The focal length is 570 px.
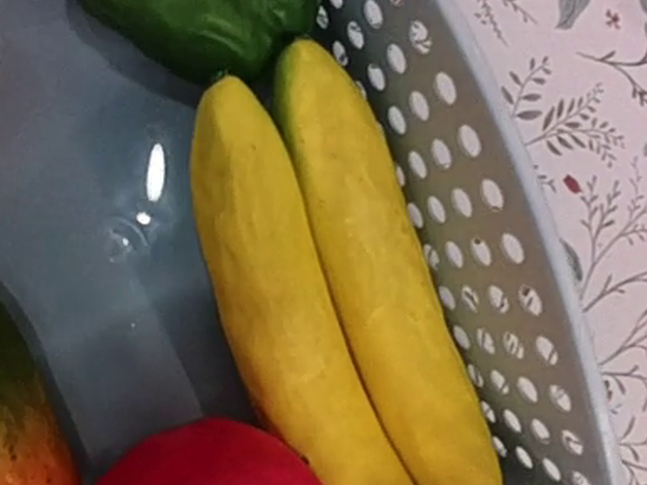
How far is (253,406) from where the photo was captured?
0.178m

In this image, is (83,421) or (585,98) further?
(585,98)

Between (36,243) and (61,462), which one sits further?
(36,243)

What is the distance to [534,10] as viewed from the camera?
237 mm

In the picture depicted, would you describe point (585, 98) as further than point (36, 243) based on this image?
Yes

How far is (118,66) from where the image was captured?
19.0 cm

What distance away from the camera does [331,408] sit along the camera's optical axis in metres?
0.167

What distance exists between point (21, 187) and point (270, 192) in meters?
0.092

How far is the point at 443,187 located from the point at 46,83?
5.51 inches

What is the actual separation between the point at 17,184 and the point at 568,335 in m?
0.179

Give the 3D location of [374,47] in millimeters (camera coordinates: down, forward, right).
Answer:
(-58, 166, 16)

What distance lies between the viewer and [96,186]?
186 millimetres

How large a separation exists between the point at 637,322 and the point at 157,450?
8.53 inches

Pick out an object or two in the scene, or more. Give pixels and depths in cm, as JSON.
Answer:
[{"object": "blue basket", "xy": [514, 303], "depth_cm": 15.6}]

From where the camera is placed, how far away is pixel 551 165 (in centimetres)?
23.3

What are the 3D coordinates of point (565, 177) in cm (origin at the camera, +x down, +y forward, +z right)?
(-2.9, 23.4, 10.5)

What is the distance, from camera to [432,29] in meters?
0.138

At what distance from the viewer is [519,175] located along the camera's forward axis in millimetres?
133
